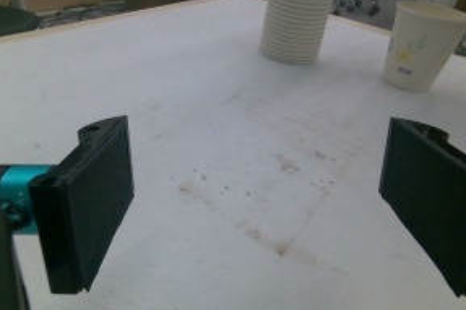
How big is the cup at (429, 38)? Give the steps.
Actual size: about 9.6 cm
Endpoints: (417, 91), (437, 5)
Apparent size = sqrt((437 - 417)^2 + (91 - 5)^2) = 88 px
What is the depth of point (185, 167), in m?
0.236
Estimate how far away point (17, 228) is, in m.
0.072
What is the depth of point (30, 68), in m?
0.333
